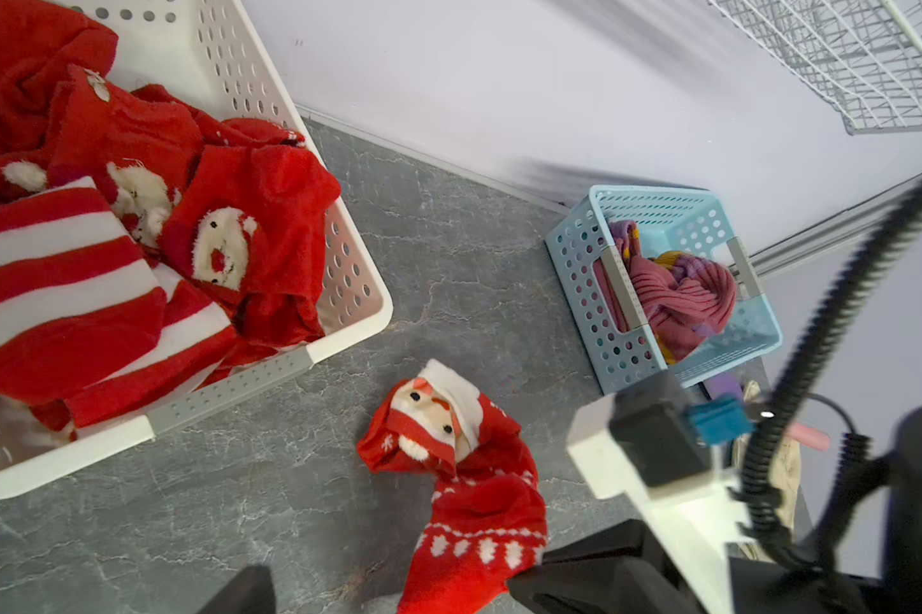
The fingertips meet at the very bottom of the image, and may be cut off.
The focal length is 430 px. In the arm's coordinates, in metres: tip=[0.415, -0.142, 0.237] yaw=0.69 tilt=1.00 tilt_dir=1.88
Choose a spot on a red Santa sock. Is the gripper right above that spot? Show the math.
Red Santa sock: at (440, 429)
Spot straight below the gripper: (259, 569)
Offset right in the picture ≈ 0.091 m
Offset up in the picture ≈ 0.079 m
Picture right, in the arm's axes = (cos(yaw), sin(yaw)) = (cos(0.69), sin(0.69)) = (0.771, 0.637)
Picture up, in the arm's axes = (-sin(yaw), cos(yaw)) = (-0.637, 0.771)
Move = offset right × picture right + offset up × picture up = 0.091 × (0.771, 0.637) + 0.079 × (-0.637, 0.771) = (0.020, 0.119) m
Target = tip + move = (0.415, -0.142) + (0.020, 0.119) = (0.435, -0.023) m
Length of the move = √(0.020² + 0.119²) = 0.121 m
Lined up (within 0.02 m)? 0.121 ≥ 0.02, so no
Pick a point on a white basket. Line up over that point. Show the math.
White basket: at (190, 42)
Spot straight below the gripper: (259, 569)
Offset right in the picture ≈ -0.112 m
Offset up in the picture ≈ 0.354 m
Picture right, in the arm's axes = (cos(yaw), sin(yaw)) = (cos(0.69), sin(0.69)) = (0.771, 0.637)
Picture up, in the arm's axes = (-sin(yaw), cos(yaw)) = (-0.637, 0.771)
Move = offset right × picture right + offset up × picture up = -0.112 × (0.771, 0.637) + 0.354 × (-0.637, 0.771) = (-0.312, 0.202) m
Target = tip + move = (0.415, -0.142) + (-0.312, 0.202) = (0.103, 0.060) m
Length of the move = √((-0.312)² + 0.202²) = 0.372 m
Lined up before moving (within 0.02 m)? 0.372 ≥ 0.02, so no
